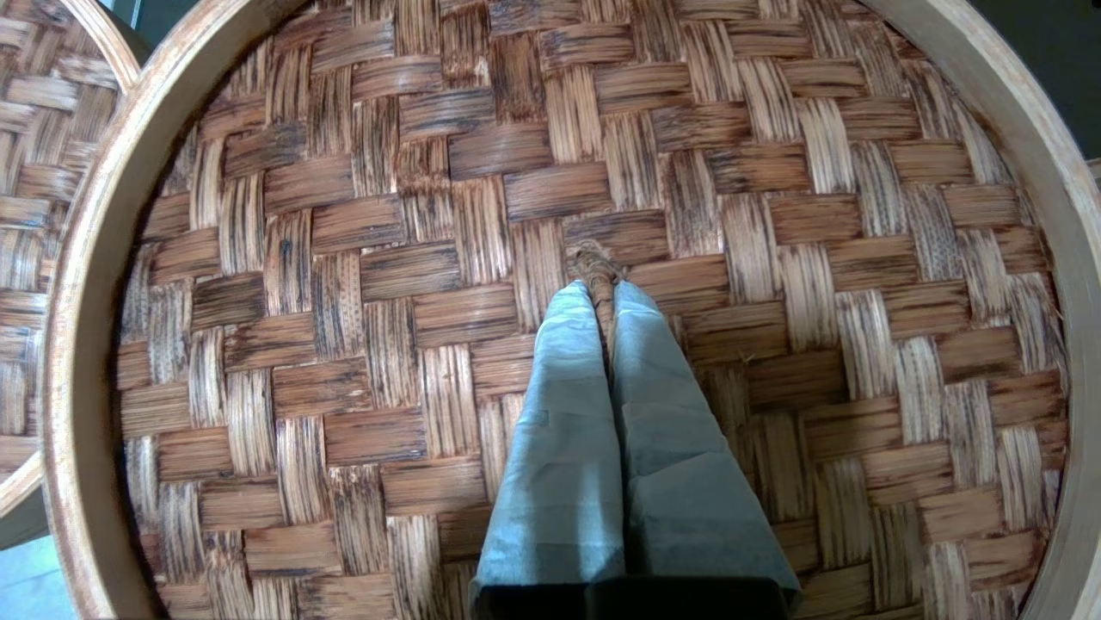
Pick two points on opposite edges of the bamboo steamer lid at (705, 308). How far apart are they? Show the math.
True size ≈ 25.9 cm
Edge pixels: (118, 308), (1058, 309)
Size in the image = √((1058 - 118)² + (309 - 308)²) = 940 px
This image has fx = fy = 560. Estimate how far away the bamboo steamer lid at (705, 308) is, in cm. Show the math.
Distance = focal length × true size / size in the image = 560 × 25.9 / 940 = 15.4 cm
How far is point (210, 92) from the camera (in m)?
0.16
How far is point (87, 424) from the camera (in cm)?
15.3
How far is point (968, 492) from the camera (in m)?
0.14
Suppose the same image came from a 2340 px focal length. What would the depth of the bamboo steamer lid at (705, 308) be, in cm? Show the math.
Distance = focal length × true size / size in the image = 2340 × 25.9 / 940 = 64.5 cm
